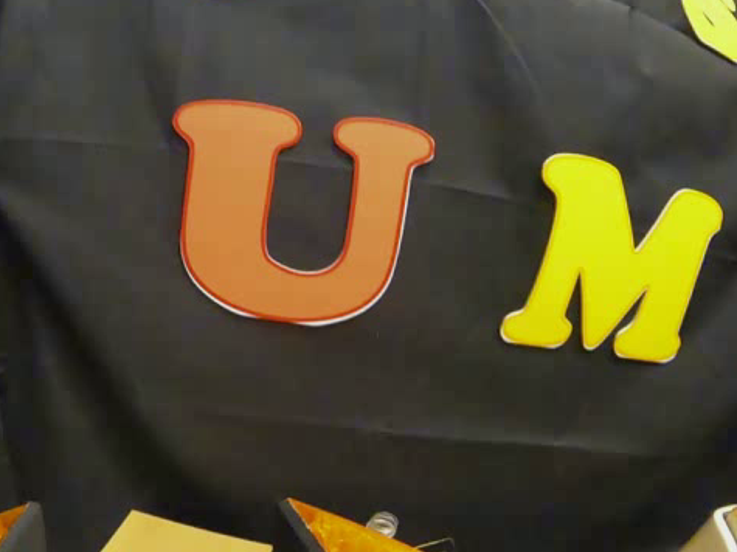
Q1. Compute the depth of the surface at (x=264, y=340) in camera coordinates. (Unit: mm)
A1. 561 mm

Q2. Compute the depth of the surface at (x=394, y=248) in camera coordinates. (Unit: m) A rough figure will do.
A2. 0.57 m

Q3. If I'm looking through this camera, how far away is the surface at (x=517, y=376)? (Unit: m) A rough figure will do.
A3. 0.63 m

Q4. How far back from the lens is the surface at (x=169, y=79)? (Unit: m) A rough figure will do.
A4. 0.50 m

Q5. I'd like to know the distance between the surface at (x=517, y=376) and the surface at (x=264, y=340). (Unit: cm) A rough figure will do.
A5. 33 cm

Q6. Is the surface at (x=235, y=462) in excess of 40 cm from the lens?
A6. yes

